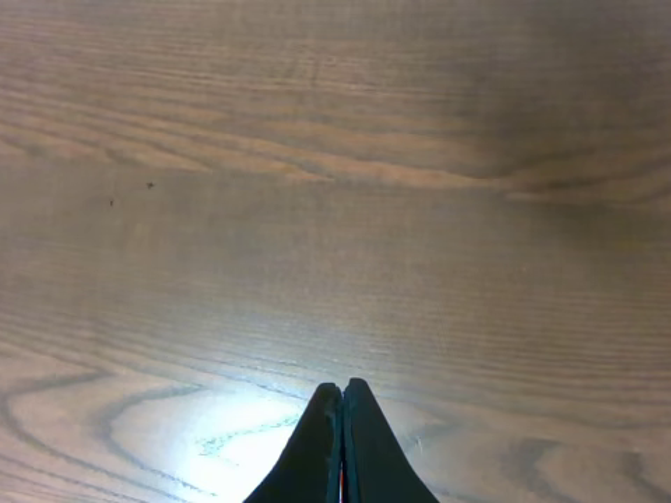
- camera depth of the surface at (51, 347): 0.388 metres
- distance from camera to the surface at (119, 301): 0.386 metres
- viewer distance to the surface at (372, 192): 0.371 metres
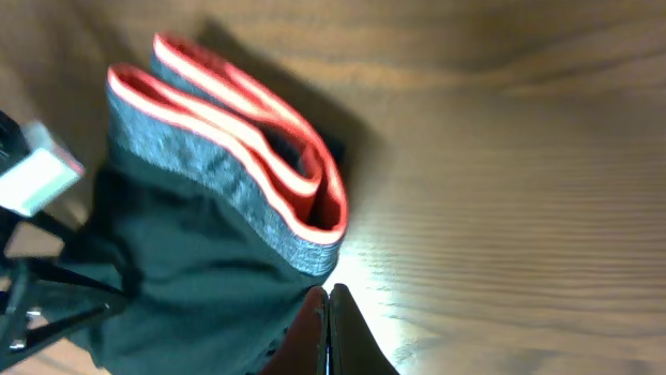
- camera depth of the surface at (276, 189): 0.227 metres
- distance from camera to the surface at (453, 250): 0.252 metres
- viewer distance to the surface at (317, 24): 0.250 metres
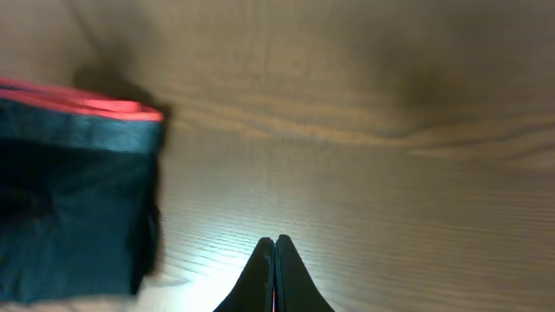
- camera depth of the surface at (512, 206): 0.282 metres
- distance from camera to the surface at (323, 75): 0.326 metres
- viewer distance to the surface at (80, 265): 0.337 metres
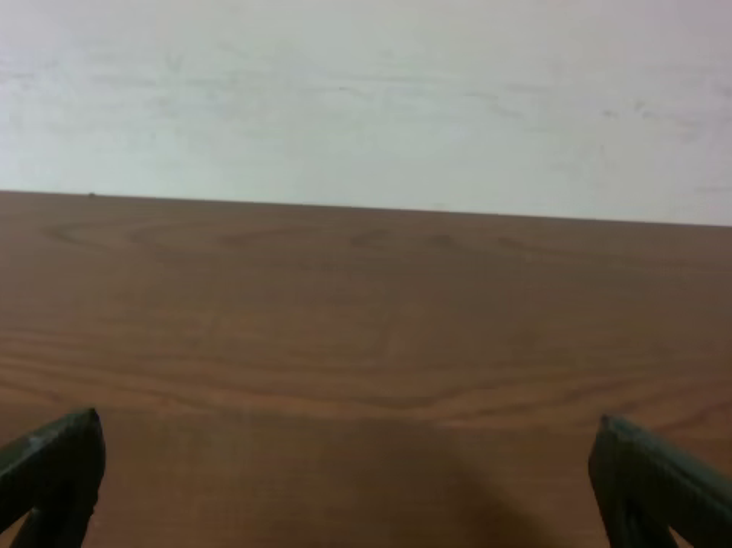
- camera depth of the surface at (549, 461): 0.305 metres
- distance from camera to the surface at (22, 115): 0.556 metres
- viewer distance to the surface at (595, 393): 0.359 metres
